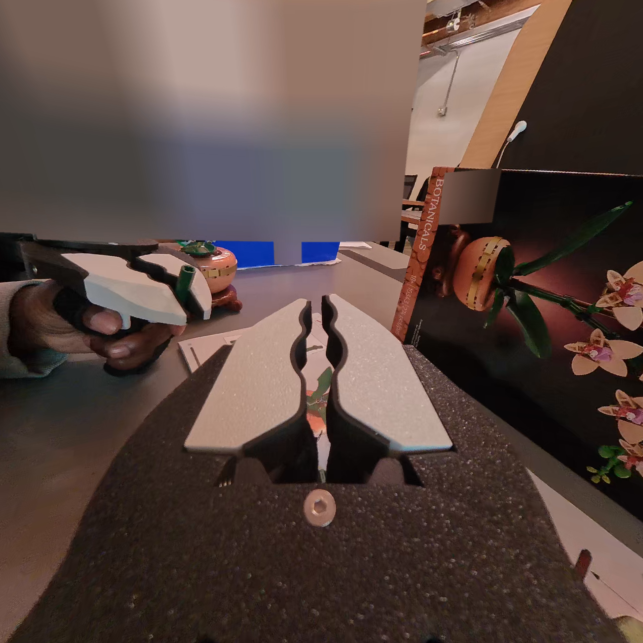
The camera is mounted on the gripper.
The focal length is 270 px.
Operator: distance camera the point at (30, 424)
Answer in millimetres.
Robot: Maybe 184 millimetres.
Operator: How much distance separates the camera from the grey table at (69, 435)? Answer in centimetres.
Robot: Estimated at 18.0 centimetres.
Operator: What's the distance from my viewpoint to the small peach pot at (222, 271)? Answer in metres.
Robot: Maybe 0.313 metres.
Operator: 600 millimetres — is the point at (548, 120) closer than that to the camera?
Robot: yes
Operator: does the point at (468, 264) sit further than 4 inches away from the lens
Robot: yes
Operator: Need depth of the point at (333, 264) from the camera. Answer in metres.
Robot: Estimated at 0.598 metres.
